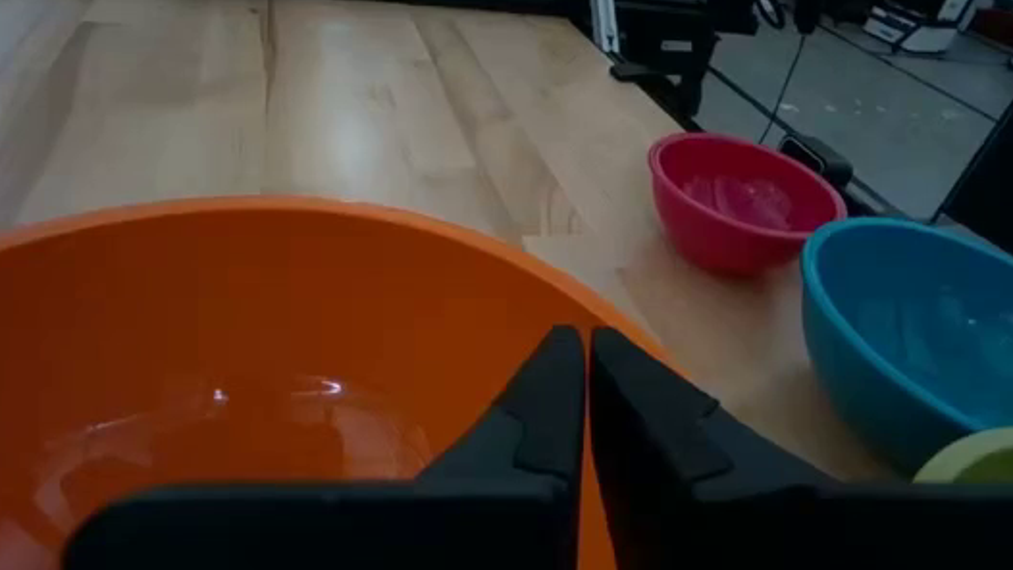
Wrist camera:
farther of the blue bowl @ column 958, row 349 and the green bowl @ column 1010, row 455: blue bowl
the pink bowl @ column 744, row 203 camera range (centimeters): 40.0
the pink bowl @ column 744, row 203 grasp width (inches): 4.2
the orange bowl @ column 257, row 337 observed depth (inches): 8.2
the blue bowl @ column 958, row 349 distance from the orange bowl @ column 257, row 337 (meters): 0.322
